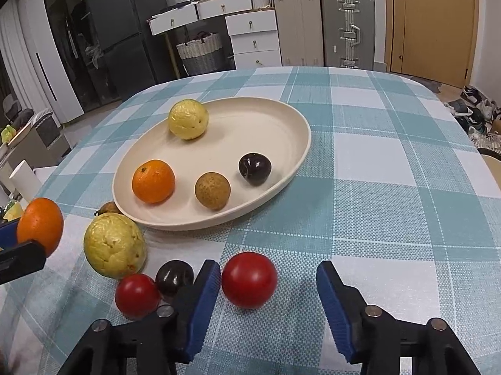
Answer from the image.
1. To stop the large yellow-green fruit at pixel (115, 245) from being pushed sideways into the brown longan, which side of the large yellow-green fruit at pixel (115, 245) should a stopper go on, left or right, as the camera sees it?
right
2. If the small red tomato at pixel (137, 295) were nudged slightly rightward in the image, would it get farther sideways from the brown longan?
no
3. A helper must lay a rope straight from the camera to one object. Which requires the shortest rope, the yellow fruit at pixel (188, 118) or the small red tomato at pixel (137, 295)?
the small red tomato
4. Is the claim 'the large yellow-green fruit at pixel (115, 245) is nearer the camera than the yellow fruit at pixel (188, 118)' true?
yes
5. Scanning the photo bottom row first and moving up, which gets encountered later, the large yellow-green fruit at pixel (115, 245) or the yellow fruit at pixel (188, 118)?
the yellow fruit
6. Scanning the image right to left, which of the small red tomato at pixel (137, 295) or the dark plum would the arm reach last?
the small red tomato
